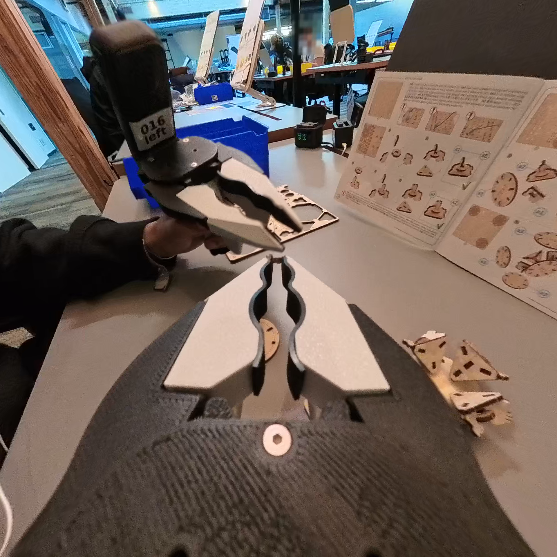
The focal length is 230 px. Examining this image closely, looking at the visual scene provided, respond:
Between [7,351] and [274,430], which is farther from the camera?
[7,351]

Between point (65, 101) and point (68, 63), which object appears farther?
point (68, 63)

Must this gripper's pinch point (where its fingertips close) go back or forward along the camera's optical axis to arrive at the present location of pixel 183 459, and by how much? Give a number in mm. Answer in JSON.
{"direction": "back", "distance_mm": 106}

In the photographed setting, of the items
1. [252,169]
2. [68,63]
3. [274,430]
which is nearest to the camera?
[274,430]

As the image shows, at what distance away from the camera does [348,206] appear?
1.241ft

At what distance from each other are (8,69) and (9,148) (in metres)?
3.660

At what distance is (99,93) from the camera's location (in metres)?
1.649

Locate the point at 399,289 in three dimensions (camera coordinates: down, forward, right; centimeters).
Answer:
(1.2, 25.9, 13.4)

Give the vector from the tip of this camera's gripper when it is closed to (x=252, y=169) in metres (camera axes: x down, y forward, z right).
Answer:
(-0.086, 0.062, -0.024)

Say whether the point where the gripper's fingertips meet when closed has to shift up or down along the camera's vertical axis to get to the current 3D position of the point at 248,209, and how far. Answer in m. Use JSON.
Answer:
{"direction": "up", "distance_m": 0.053}

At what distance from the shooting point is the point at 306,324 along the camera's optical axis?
84 mm

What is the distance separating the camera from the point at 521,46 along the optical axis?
0.743 ft

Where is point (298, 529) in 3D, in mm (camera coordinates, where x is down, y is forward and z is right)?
(42, 39, 3)

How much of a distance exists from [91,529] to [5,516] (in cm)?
22.3

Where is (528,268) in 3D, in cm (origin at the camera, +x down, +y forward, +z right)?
(-0.9, 22.3, 23.8)

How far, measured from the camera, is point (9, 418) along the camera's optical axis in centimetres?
20.5

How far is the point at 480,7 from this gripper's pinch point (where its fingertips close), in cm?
36.6

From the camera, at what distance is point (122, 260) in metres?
0.288

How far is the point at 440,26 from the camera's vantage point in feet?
0.938

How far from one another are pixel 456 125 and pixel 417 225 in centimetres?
11.0

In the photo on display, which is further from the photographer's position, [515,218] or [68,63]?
[68,63]

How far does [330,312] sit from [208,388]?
50 millimetres

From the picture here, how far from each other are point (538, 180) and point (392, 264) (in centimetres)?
14.1

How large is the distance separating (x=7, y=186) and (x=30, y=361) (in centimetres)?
490.2

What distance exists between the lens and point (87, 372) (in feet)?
0.748

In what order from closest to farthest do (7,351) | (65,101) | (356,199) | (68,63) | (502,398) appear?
1. (502,398)
2. (7,351)
3. (356,199)
4. (65,101)
5. (68,63)

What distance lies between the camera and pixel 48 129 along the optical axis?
1383 mm
